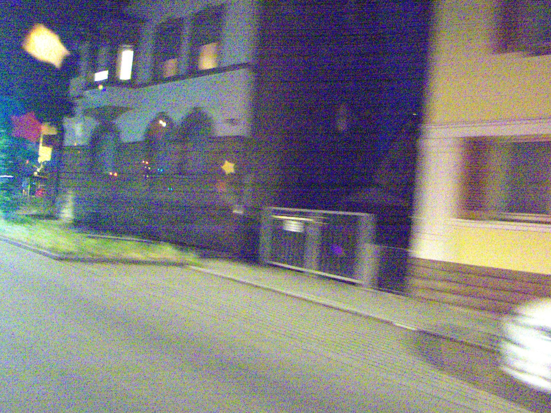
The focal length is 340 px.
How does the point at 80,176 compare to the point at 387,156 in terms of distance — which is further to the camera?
the point at 387,156

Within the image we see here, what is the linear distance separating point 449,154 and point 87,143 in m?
12.8

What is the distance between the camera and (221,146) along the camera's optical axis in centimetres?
988

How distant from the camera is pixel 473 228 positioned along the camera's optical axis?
6.64 metres

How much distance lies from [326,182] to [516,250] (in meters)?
9.64

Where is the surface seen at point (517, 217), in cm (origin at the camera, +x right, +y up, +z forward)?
(452, -21, 646)

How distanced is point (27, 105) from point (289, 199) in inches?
326

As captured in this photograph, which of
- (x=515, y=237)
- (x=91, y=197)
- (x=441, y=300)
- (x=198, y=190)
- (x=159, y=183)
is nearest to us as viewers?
(x=515, y=237)

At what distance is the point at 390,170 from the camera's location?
32.7 meters

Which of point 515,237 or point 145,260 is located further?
point 145,260

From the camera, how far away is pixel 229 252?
371 inches

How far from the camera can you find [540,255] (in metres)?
6.12

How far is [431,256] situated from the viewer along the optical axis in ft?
22.8

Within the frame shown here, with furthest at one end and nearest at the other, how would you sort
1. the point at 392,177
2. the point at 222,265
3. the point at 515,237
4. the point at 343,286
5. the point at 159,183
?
the point at 392,177
the point at 159,183
the point at 222,265
the point at 343,286
the point at 515,237

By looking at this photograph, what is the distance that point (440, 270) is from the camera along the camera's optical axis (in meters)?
6.81

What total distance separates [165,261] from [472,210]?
6.48 metres

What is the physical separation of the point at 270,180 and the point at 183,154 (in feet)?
9.54

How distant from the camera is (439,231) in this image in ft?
22.7

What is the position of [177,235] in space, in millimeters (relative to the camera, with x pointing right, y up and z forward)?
(-3075, -879, 10568)

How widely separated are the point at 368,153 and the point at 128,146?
560 inches

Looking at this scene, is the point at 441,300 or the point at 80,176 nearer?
the point at 441,300

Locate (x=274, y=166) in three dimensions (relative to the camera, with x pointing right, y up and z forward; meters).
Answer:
(-0.05, 1.27, 11.30)

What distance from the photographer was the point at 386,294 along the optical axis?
23.7ft
